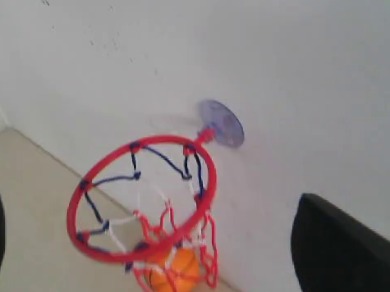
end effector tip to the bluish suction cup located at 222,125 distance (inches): 6.4
